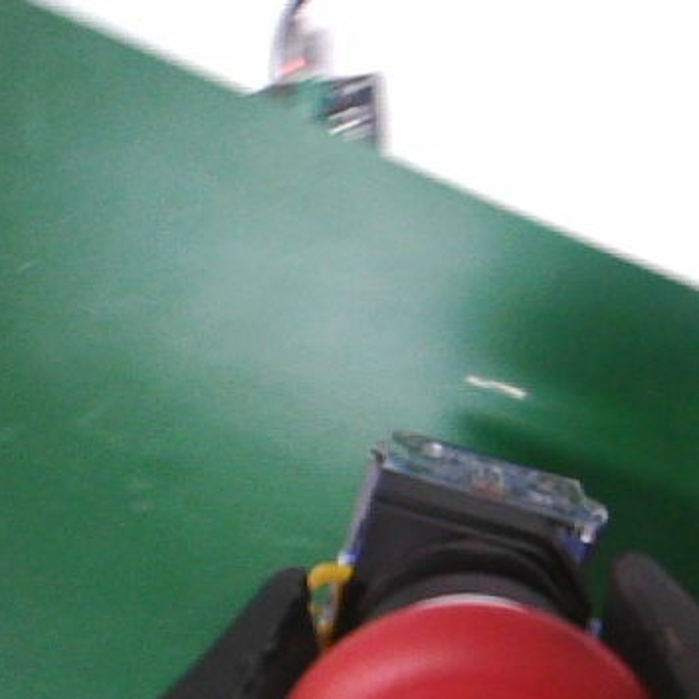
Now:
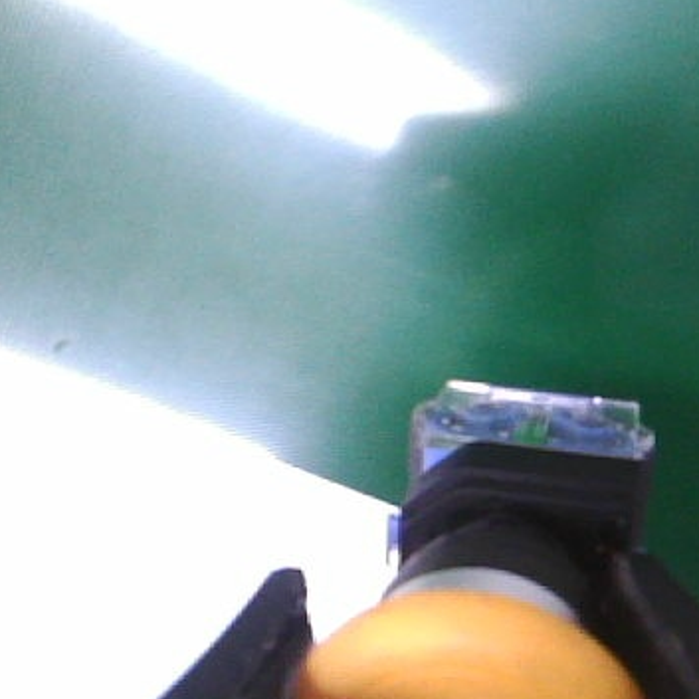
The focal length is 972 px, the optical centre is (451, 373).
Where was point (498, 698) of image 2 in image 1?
moved
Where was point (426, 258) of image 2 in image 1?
hidden
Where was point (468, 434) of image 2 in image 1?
moved
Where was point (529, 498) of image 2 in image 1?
moved
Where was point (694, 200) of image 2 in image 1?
hidden
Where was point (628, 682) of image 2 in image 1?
on the gripper
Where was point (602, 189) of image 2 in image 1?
hidden
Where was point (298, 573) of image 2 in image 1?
on the gripper
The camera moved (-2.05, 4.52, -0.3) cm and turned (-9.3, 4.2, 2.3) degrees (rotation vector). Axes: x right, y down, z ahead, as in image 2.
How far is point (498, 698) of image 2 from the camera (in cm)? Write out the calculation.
Same point in image 1: it moved, so can't triangulate
Depth by eye ≈ 8.3 cm
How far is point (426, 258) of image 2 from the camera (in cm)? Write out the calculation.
Same point in image 1: hidden, so can't triangulate
Depth by eye ≈ 21.1 cm
